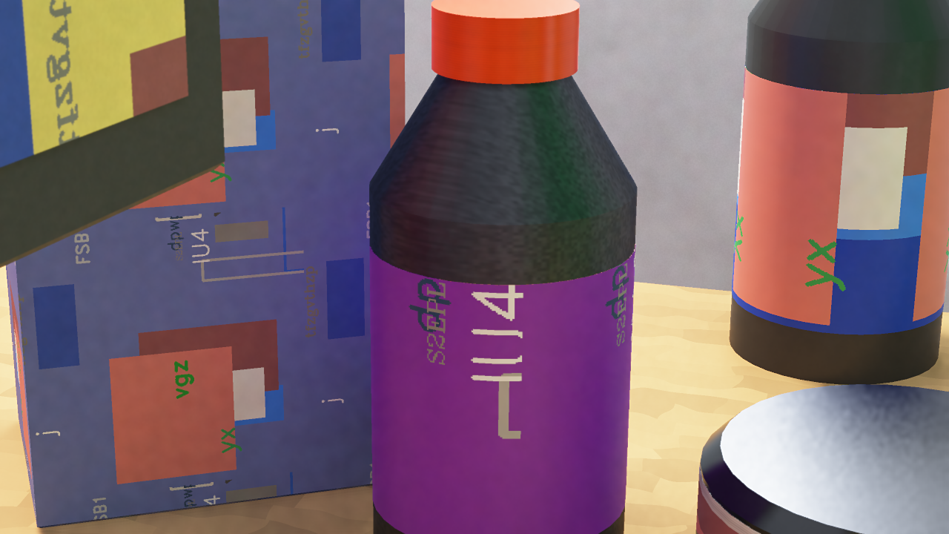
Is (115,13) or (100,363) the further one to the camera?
(100,363)

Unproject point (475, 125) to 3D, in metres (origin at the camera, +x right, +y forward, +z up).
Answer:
(0.000, 0.346, 0.028)

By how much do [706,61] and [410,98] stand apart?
6.40 inches

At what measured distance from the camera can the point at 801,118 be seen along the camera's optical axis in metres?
0.472

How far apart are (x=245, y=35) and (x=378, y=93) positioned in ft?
0.108

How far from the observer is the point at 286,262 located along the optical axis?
15.82 inches

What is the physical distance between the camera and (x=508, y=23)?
34.1cm

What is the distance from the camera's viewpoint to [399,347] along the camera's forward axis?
14.12 inches

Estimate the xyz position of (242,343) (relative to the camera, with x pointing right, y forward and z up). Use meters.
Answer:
(-0.053, 0.405, -0.018)

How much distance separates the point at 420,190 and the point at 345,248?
0.062 metres

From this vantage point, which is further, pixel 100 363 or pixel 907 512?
pixel 100 363

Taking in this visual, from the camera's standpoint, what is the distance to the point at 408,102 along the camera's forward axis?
3.124 ft

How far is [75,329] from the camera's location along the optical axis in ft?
1.285

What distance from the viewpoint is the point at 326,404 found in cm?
41.6

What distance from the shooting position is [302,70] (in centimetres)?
38.9

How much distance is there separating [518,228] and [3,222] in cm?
15.8

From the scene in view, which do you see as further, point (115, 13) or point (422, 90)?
point (422, 90)

